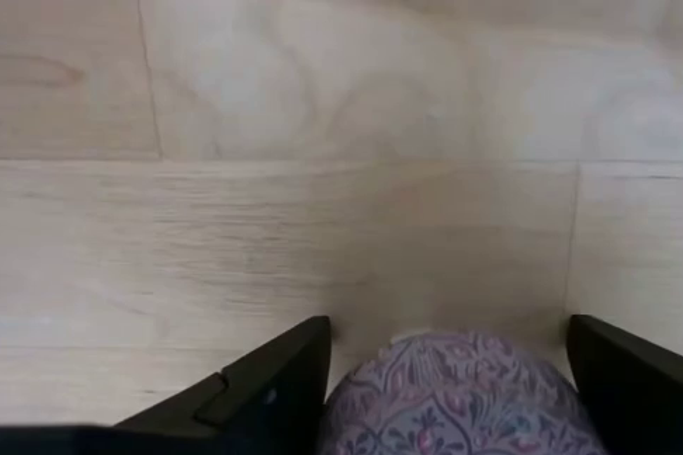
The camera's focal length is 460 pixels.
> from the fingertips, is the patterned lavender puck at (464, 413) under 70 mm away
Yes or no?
yes
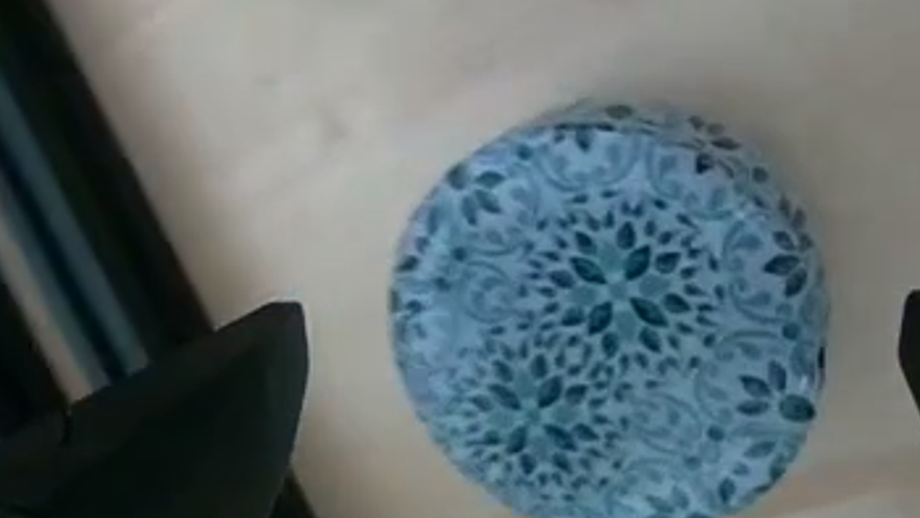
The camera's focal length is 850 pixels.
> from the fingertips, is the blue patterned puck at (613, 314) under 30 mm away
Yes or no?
yes
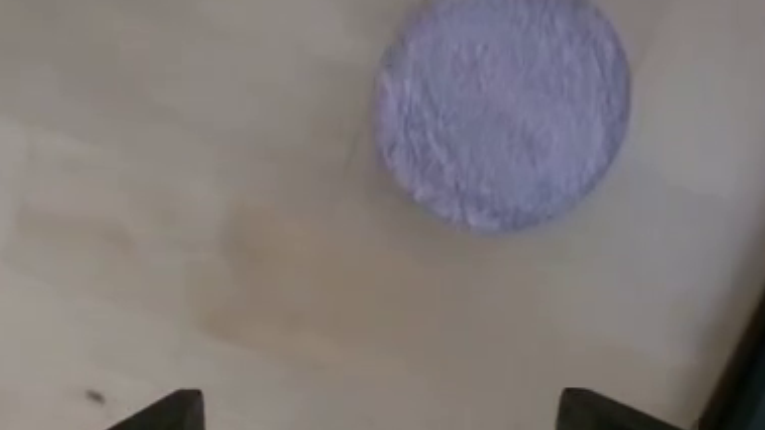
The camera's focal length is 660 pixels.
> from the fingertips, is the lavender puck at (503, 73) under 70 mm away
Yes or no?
no
